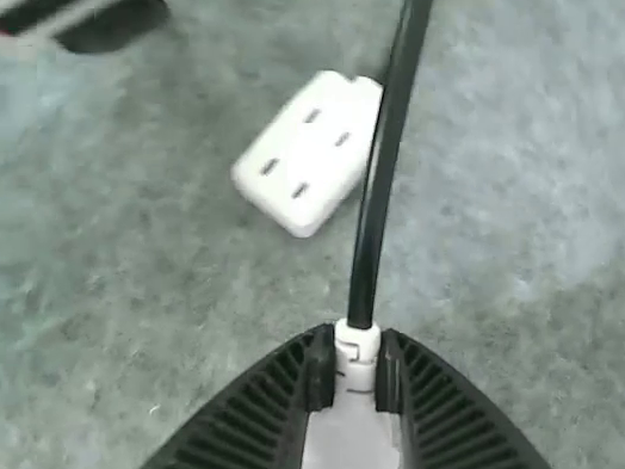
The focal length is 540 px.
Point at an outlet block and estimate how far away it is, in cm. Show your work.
Position in the image: (308, 166)
Opposite edges: (264, 210), (375, 81)
Apparent span = sqrt((375 - 264)^2 + (210 - 81)^2) = 170 px
Real span ≈ 5.9 cm
Distance from the camera = focal length * real span / apparent span = 540 * 5.9 / 170 = 18.7 cm
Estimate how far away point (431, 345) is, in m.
0.19
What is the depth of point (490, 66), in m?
0.20
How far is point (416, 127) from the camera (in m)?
0.20
